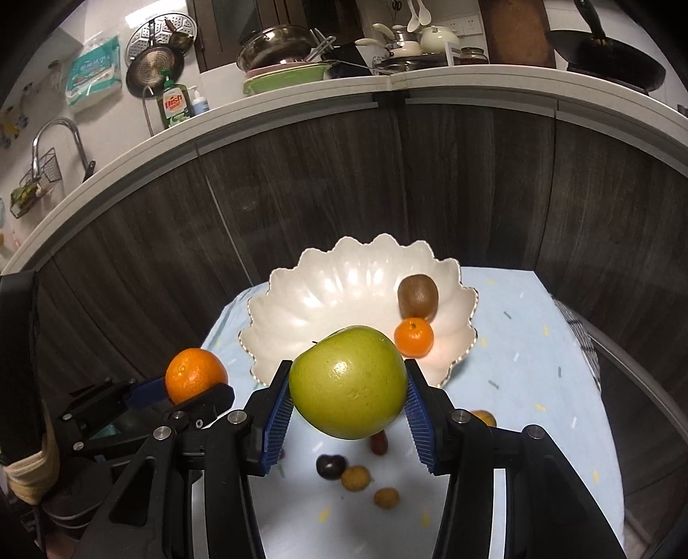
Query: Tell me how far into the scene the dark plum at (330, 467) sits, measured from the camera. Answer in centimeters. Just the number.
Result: 21
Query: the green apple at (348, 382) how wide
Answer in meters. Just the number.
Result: 0.04
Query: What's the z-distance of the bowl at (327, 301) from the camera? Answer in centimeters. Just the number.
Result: 40
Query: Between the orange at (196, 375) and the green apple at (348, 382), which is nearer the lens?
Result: green apple
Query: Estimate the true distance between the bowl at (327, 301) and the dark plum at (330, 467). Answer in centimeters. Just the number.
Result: 25
